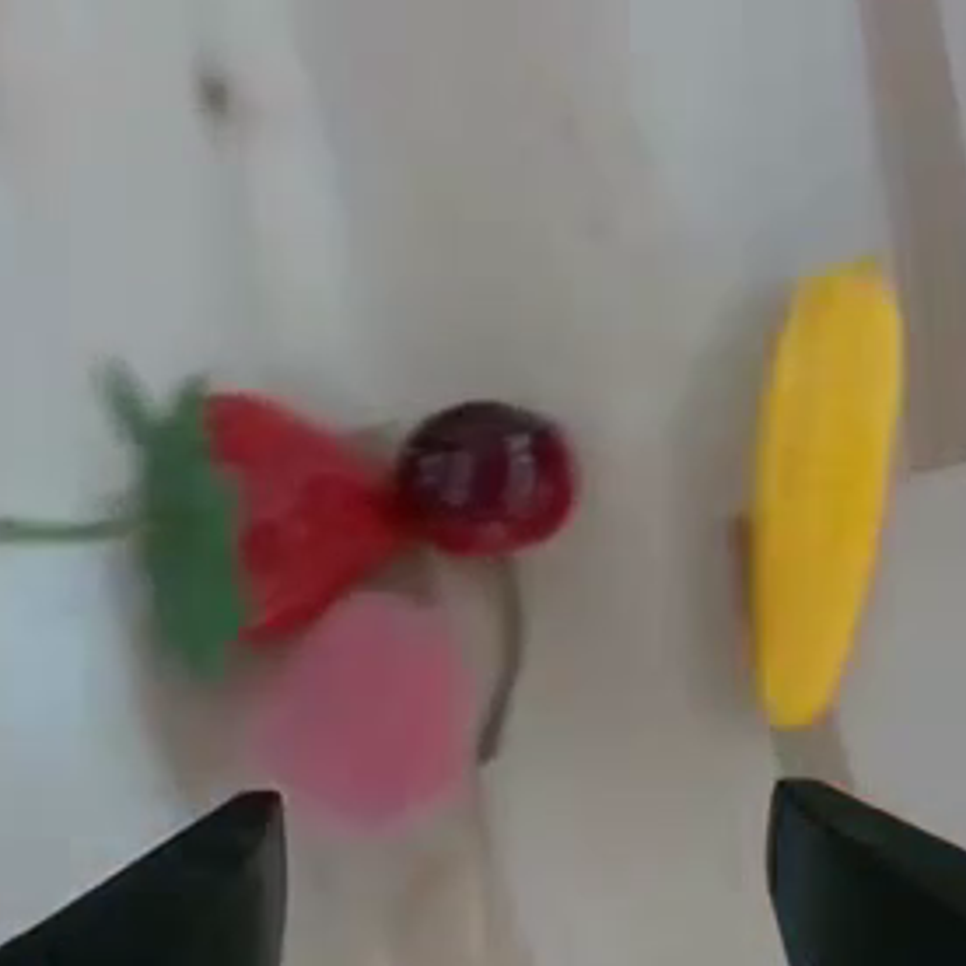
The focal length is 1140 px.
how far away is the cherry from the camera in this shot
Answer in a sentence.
From where the picture was taken, the cherry is about 14.6 centimetres away.

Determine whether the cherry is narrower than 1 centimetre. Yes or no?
no

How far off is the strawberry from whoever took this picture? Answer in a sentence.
The distance from the camera to the strawberry is 13.6 centimetres.

